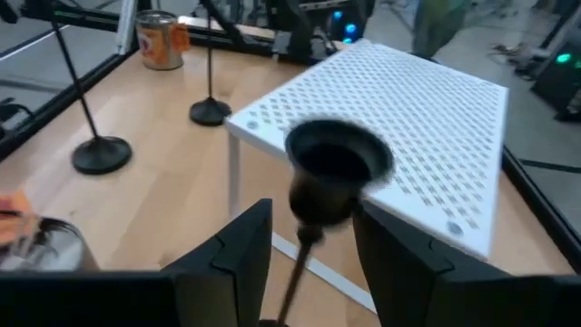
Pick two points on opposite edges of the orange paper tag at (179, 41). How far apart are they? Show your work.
Actual size ≈ 4.8 cm
Opposite edges: (179, 24), (179, 51)
Apparent size = 51 - 24 = 27 px
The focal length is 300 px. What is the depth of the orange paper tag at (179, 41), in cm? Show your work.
Distance from the camera = focal length × actual size / apparent size = 300 × 4.8 / 27 = 53.3 cm
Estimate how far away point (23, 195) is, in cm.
20.9
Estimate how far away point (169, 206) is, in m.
0.340
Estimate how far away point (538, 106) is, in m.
2.736
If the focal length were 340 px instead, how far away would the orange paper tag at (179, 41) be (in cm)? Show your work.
Distance from the camera = focal length × actual size / apparent size = 340 × 4.8 / 27 = 60.4 cm
